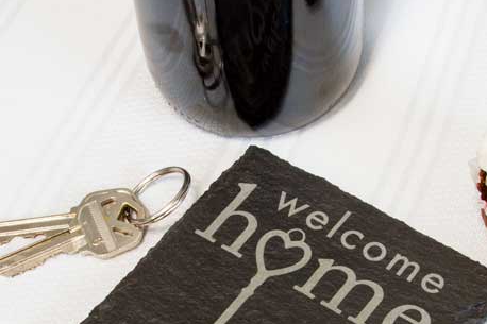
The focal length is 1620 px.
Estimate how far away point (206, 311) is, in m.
0.518
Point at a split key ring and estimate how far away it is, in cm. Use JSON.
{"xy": [168, 205], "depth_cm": 54.5}
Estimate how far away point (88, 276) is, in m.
0.539
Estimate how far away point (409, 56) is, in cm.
58.9
